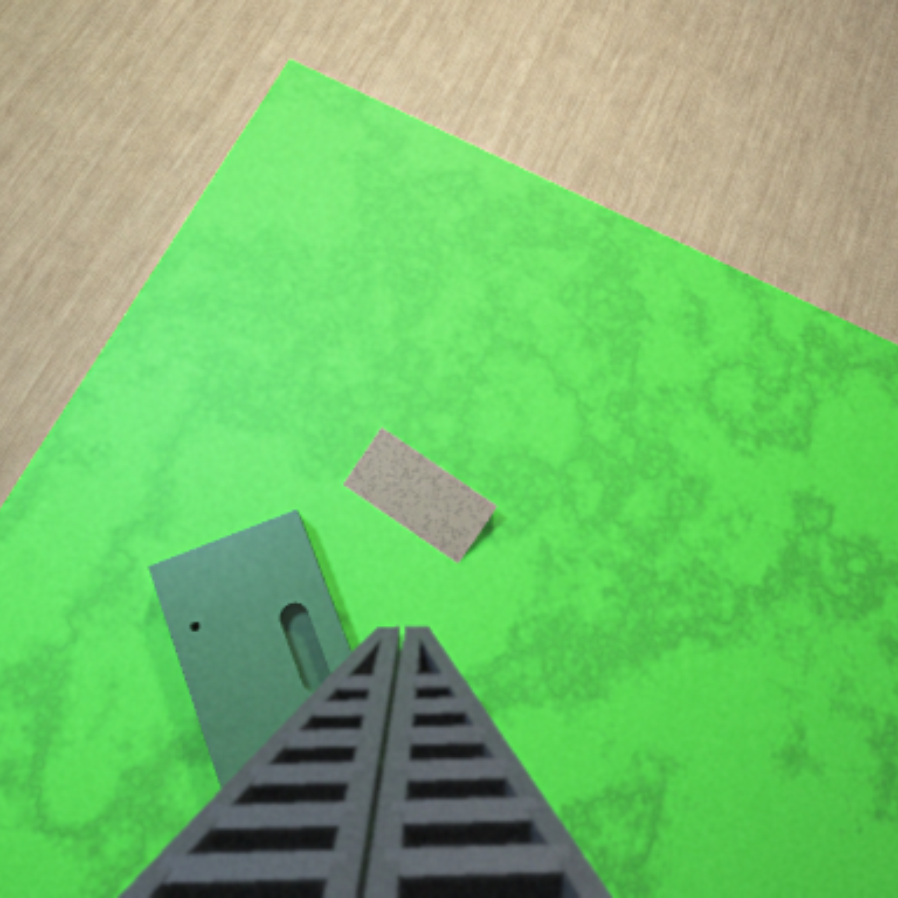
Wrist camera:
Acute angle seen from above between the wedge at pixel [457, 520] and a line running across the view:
34 degrees
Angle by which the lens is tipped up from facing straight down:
16 degrees
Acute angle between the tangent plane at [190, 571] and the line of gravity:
90 degrees
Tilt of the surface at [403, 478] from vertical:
73 degrees
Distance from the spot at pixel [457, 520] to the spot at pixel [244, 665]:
7 inches
